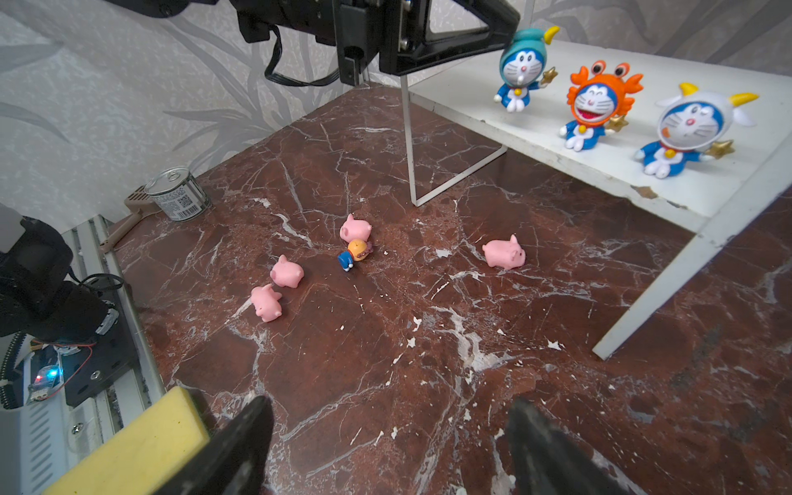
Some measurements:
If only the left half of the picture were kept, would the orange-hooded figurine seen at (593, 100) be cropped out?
Yes
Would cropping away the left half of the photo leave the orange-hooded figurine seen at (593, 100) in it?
Yes
